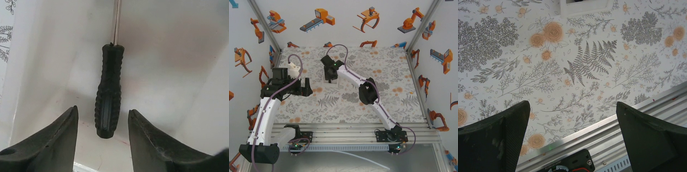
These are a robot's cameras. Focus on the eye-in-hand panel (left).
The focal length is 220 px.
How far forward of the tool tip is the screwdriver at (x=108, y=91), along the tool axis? 16 mm.
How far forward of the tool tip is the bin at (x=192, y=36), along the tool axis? 41 mm.
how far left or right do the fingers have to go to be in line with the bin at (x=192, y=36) 62 mm to the right.
